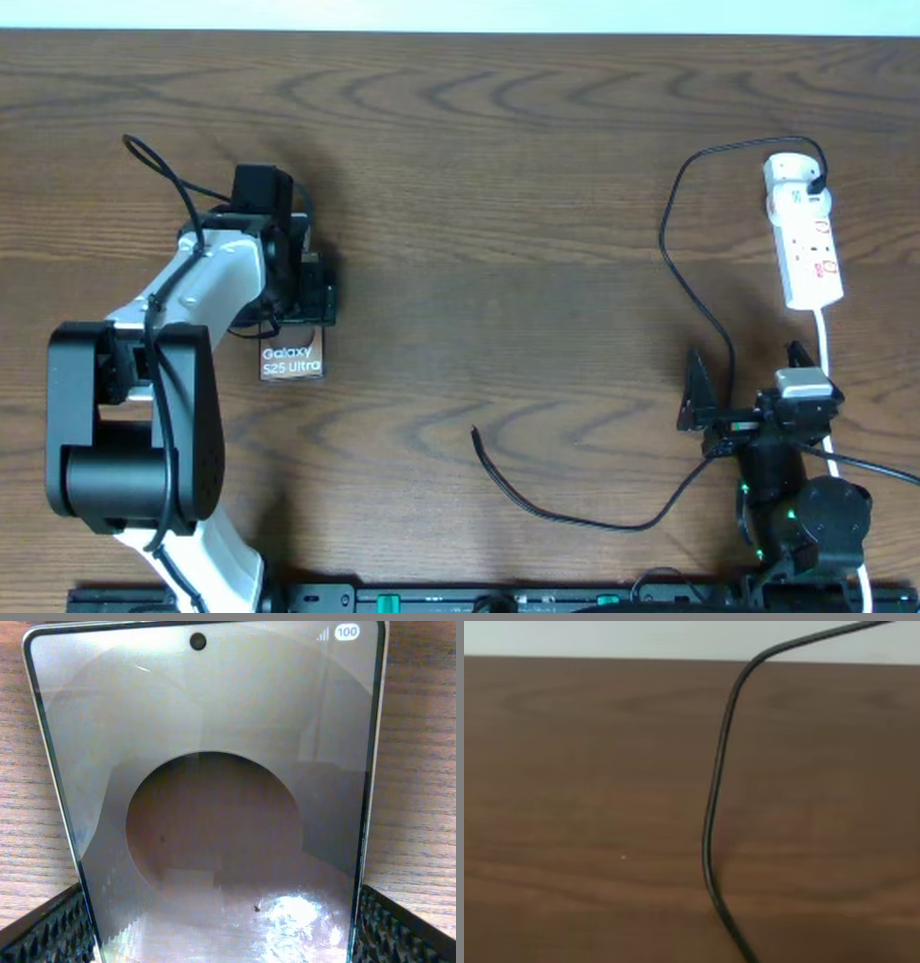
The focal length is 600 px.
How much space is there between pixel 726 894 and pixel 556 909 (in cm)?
9.3

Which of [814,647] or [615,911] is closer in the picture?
[615,911]

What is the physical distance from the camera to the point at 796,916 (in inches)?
12.40

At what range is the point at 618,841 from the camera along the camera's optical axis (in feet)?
1.23

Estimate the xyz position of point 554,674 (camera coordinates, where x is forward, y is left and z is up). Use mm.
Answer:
(588, 134, 115)

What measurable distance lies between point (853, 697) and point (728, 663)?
137mm

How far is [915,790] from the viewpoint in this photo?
1.295 feet

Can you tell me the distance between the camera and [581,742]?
47.6cm

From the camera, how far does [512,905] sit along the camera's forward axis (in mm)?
336

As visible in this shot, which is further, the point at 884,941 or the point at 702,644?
the point at 702,644

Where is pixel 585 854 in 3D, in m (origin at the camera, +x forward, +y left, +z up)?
(0.366, 0.063, -0.037)

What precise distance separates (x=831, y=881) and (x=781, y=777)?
0.10 meters

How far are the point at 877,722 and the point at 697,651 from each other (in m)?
0.22

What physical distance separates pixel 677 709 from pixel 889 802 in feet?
0.67

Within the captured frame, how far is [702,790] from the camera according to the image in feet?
1.35

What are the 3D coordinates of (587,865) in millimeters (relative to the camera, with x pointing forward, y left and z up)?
(358, 61, -43)

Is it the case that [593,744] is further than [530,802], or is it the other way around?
[593,744]

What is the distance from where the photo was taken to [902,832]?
14.28 inches

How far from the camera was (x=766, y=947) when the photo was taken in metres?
0.30

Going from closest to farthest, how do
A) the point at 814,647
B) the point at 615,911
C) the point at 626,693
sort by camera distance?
1. the point at 615,911
2. the point at 626,693
3. the point at 814,647

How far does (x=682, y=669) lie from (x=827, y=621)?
0.15 meters

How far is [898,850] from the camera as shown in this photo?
34.9 cm

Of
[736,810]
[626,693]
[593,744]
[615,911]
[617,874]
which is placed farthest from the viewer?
[626,693]
